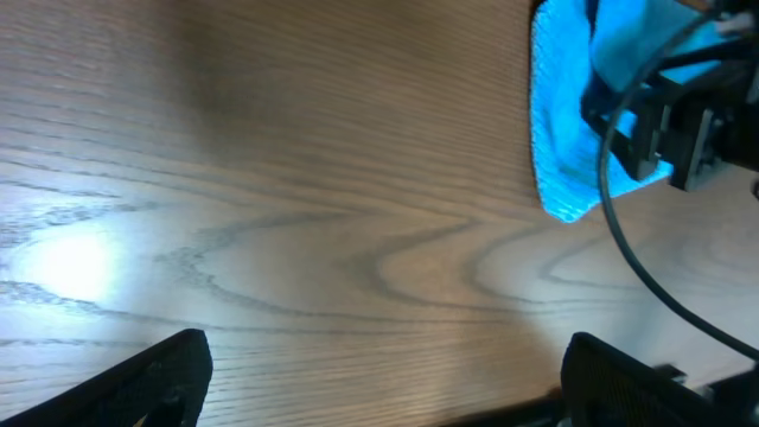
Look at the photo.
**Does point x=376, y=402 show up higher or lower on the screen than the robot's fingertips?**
lower

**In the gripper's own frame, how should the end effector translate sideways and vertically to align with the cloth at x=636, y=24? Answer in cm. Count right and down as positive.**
[20.8, -7.5]

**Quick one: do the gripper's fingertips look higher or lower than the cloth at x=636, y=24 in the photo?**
lower

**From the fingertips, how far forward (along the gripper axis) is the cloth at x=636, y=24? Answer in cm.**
28.0

